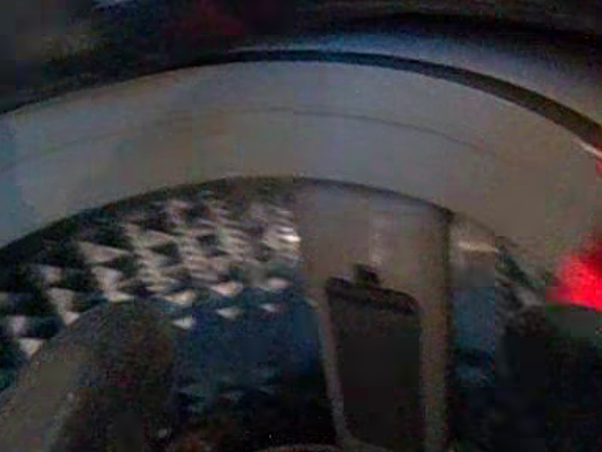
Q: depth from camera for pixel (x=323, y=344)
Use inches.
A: It's roughly 18.3 inches from the lens.
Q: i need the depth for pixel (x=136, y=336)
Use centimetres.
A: That's 8.5 centimetres.
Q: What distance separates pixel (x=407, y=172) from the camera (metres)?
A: It's 0.308 metres away.
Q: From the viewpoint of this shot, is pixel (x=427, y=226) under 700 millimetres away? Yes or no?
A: yes
